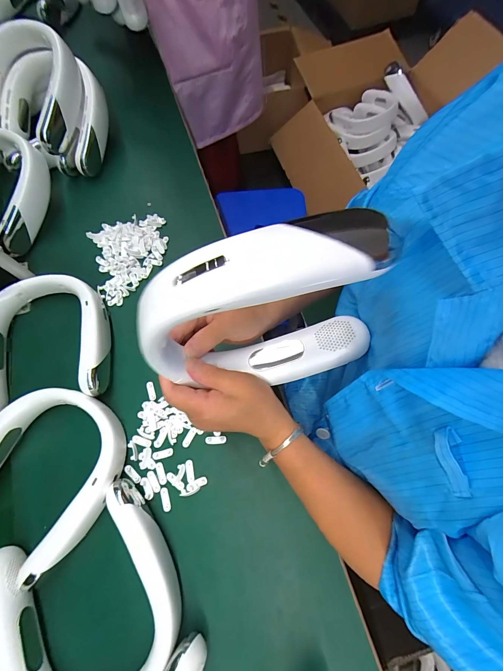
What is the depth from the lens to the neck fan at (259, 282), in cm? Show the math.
Edge pixels: (137, 326), (393, 262)
Physical size across the line of sight ≈ 22.6 cm
Apparent size = √((393 − 137)² + (326 − 262)²) = 264 px
Focal length ≈ 300 px
Distance = focal length × physical size / apparent size = 300 × 22.6 / 264 = 25.7 cm
